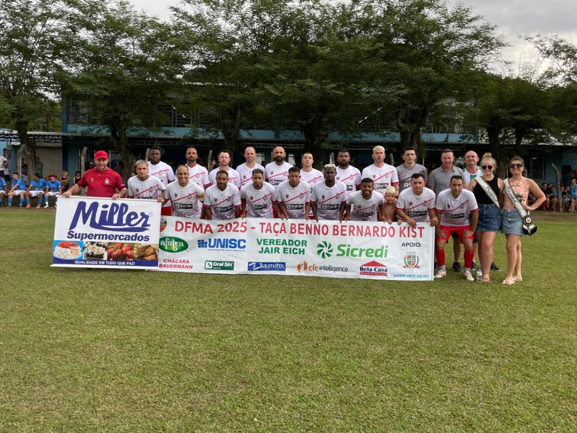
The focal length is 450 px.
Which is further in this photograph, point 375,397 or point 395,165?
point 395,165

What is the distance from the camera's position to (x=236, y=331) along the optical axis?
4.21 meters

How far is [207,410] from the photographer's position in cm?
283

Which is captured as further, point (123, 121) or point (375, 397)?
point (123, 121)

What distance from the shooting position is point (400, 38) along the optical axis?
22106 millimetres

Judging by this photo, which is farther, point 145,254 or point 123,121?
point 123,121

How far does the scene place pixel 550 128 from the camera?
22825 mm

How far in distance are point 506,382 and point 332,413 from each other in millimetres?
1378

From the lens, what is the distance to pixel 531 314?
484cm

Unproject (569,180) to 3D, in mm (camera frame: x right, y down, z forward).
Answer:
(16331, -2075, 25665)

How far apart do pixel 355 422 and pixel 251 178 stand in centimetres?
583

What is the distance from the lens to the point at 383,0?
22263 mm

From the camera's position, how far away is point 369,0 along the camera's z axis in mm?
22337

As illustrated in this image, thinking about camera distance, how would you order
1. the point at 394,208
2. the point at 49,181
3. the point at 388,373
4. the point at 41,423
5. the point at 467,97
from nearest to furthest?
1. the point at 41,423
2. the point at 388,373
3. the point at 394,208
4. the point at 49,181
5. the point at 467,97

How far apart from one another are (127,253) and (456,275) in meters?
5.09

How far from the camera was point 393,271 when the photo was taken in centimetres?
660

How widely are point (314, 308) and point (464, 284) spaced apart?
2.55 m

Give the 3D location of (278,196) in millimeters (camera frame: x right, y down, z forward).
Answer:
(-159, -326, 7231)

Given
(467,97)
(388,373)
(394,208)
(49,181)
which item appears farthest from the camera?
(467,97)

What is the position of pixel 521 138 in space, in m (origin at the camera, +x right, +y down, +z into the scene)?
(13.83, -4.60, 26.24)

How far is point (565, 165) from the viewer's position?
3281cm

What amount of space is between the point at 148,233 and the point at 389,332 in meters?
4.21

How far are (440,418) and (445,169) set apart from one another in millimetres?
5015
